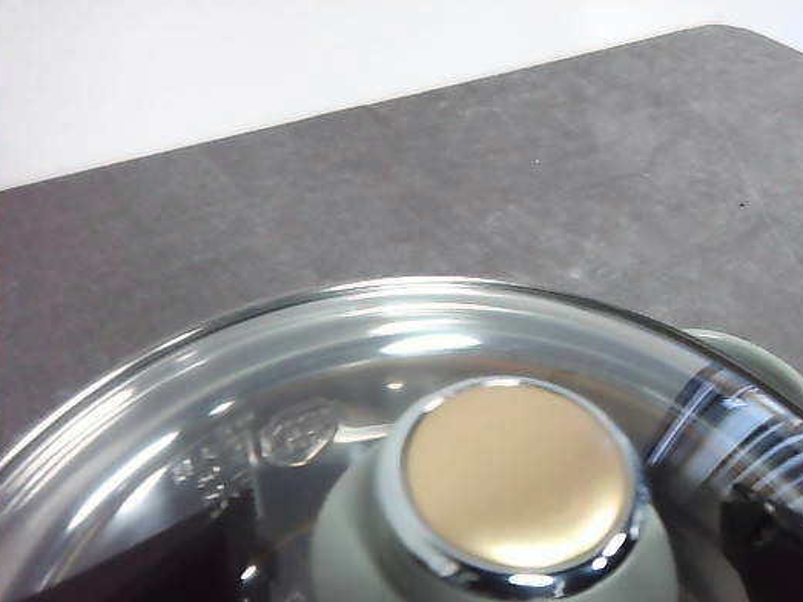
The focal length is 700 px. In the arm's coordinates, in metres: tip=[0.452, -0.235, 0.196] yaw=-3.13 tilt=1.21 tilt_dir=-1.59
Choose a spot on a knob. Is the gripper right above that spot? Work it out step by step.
Knob: pixel (512, 492)
Where the gripper would land: (491, 509)
Gap right in the image ~ 0.003 m
Gap up in the image ~ -0.005 m (as if seen from straight overhead; perspective puts the point's pixel above the landing spot)
Image right, in the arm's axes = (cos(yaw), sin(yaw)) = (cos(-3.13), sin(-3.13)) = (-1.000, -0.012)
Image up, in the arm's axes = (-sin(yaw), cos(yaw)) = (0.012, -1.000)
Move = gap right * image right + gap up * image up = 0.003 * (-1.000, -0.012) + (-0.005) * (0.012, -1.000) = (-0.003, 0.005) m
Target = tip + move = (0.452, -0.235) + (-0.003, 0.005) = (0.449, -0.230) m
Distance to move = sqrt((-0.003)**2 + 0.005**2) = 0.006 m
Lined up (within 0.02 m)? 0.006 < 0.02, so yes
